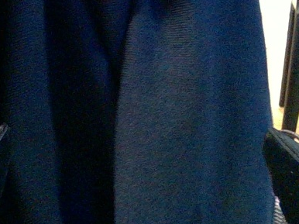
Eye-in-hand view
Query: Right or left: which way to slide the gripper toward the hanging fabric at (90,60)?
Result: left
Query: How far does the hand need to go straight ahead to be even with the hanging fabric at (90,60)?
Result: 0.035 metres
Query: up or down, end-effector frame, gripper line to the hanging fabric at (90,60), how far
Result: 0.010 metres up
